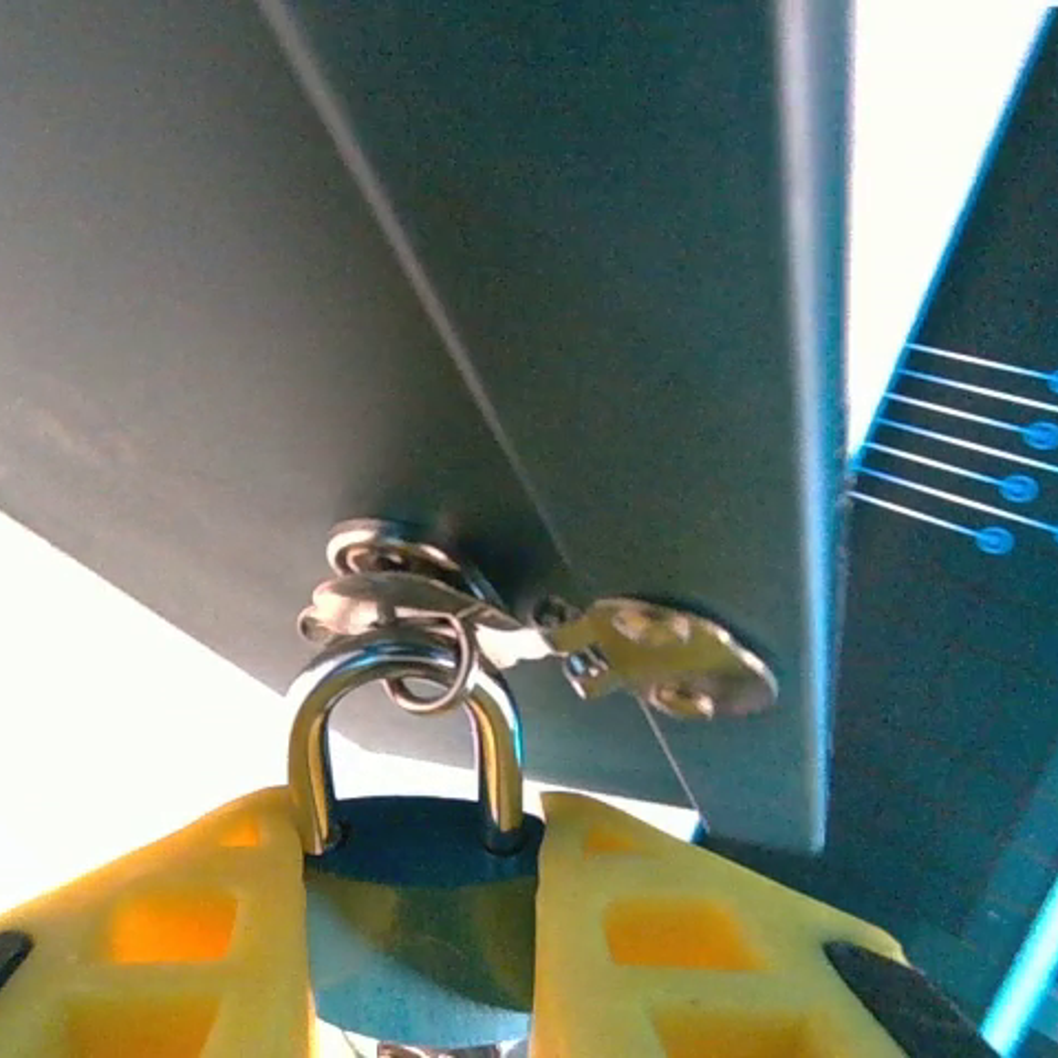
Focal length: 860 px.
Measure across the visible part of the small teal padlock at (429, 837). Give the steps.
True size ≈ 2.2 cm
Edges: (305, 851), (540, 825)
Size in pixels = √((540 - 305)² + (851 - 825)²) = 236 px
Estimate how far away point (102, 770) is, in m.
0.168
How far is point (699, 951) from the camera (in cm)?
6.2
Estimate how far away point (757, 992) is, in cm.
5.6
